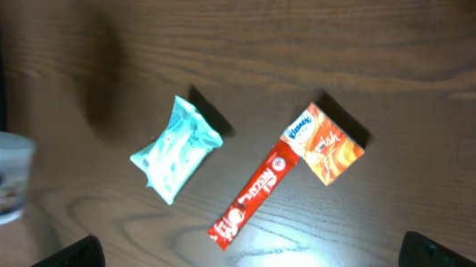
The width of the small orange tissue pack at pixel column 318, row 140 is 0.047 m.
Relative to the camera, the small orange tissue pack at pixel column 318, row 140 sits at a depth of 0.294 m.
